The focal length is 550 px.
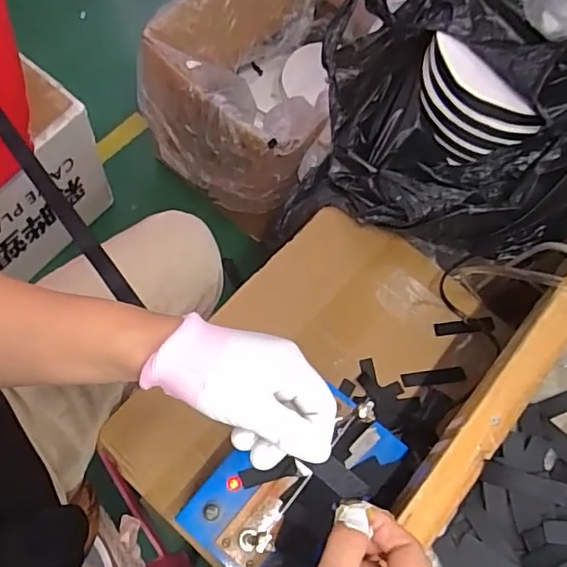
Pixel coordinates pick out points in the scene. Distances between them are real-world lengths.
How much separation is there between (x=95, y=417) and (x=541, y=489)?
0.41m

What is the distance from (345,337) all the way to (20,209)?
0.64 m

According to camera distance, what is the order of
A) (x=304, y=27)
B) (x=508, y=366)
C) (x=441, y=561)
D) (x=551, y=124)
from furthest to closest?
1. (x=304, y=27)
2. (x=551, y=124)
3. (x=508, y=366)
4. (x=441, y=561)

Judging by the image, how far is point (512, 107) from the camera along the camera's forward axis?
66.3 centimetres

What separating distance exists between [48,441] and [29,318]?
22.6 cm

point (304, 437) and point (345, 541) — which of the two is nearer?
point (345, 541)

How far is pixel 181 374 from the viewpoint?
31.8 cm

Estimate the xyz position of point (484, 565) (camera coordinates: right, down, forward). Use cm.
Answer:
(14.0, 19.7, 37.8)

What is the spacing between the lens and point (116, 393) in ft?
1.91

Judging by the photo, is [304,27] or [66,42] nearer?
[304,27]

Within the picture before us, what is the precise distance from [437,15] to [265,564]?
64.0 centimetres

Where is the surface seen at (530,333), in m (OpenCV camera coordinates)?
(0.186, 0.040, 0.434)

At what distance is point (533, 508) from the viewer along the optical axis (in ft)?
1.31

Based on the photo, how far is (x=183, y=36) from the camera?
1.03 m

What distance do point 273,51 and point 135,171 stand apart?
0.39 metres

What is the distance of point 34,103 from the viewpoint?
3.018 ft

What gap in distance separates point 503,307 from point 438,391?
0.16 m

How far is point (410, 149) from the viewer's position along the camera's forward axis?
735mm

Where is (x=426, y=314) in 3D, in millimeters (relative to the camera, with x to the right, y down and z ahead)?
(167, 38, 671)

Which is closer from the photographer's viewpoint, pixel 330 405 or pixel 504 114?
pixel 330 405

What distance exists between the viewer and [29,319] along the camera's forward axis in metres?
0.33

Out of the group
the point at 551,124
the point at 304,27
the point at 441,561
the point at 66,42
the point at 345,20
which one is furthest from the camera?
the point at 66,42

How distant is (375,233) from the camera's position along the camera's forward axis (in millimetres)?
691
